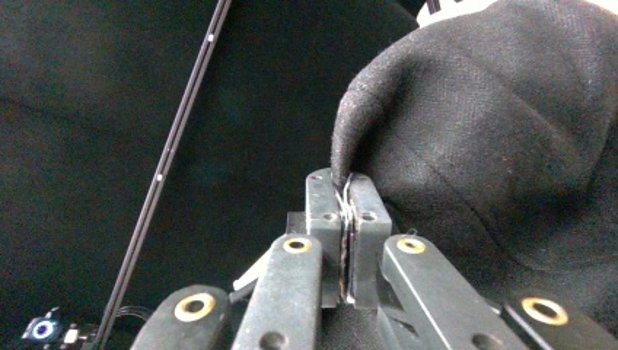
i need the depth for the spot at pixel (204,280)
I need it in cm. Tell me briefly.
Maybe 127.1 centimeters.
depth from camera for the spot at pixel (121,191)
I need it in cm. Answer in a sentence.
I'd say 110.7 centimeters.
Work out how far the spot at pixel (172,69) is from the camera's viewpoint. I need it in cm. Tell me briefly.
Somewhere near 108.9 centimeters.
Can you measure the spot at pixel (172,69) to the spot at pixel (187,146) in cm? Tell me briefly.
Straight line: 27.1 centimeters.
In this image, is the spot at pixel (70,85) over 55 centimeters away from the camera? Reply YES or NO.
YES.
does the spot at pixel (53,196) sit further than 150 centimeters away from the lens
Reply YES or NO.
NO.
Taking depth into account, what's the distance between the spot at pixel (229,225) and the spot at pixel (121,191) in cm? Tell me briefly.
About 40.2 centimeters apart.
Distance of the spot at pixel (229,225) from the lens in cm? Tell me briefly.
About 126.5 centimeters from the camera.
